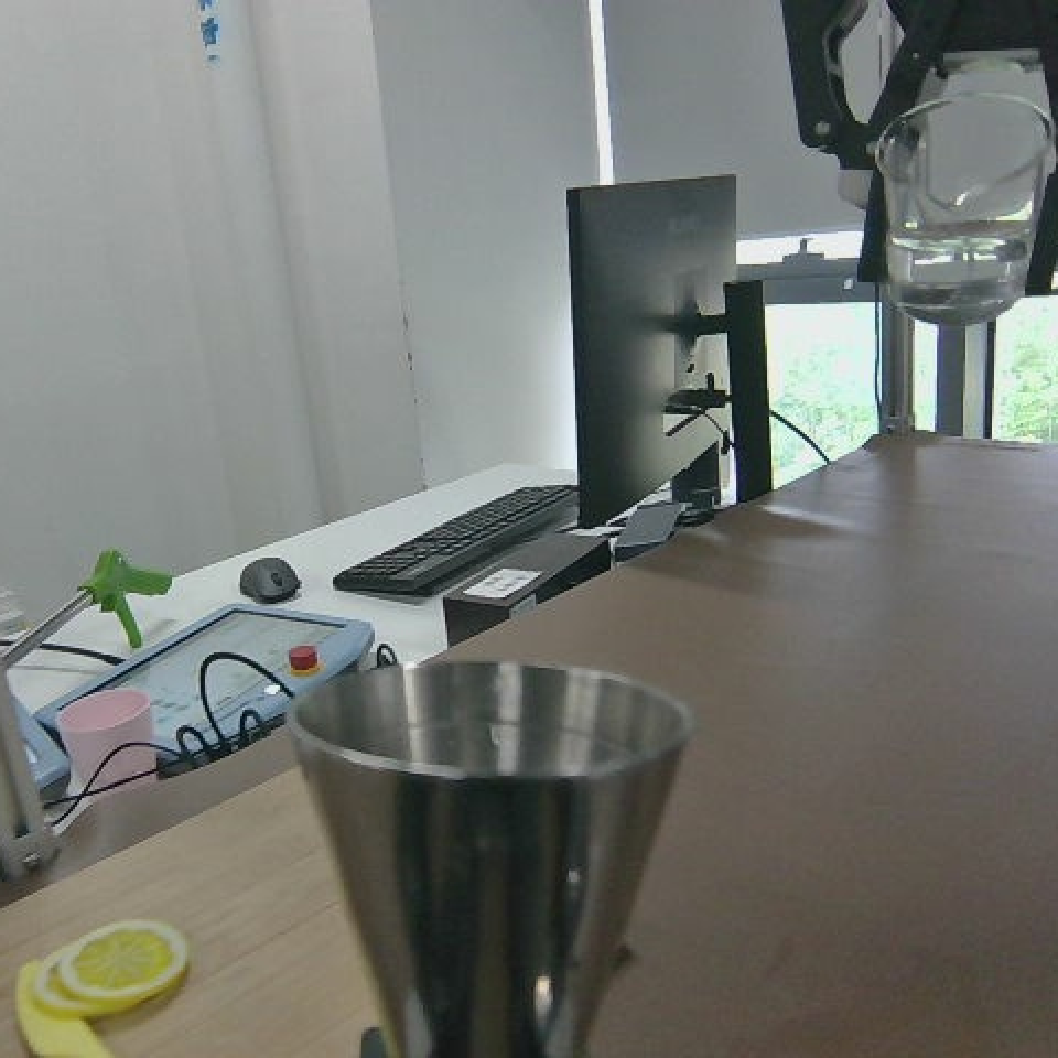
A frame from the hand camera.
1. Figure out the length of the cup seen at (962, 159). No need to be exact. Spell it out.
Seven centimetres.
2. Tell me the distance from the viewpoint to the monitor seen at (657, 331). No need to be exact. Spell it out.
One hundred eight centimetres.
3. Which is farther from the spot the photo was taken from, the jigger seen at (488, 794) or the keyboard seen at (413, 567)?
The keyboard.
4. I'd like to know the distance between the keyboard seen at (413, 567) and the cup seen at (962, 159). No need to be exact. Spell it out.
Ninety-eight centimetres.
